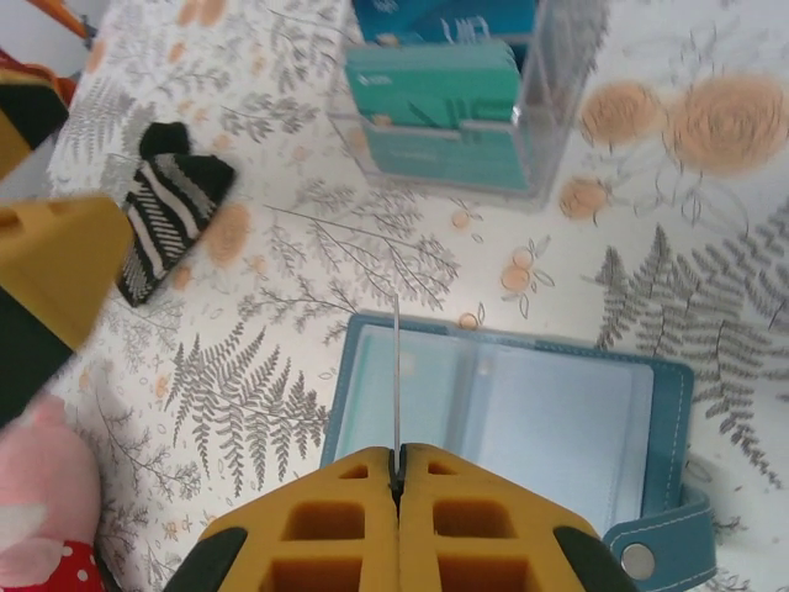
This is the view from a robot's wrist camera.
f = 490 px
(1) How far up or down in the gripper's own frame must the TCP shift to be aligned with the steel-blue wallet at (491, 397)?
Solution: Down by 0.060m.
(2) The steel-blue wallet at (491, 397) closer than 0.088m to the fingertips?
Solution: No.
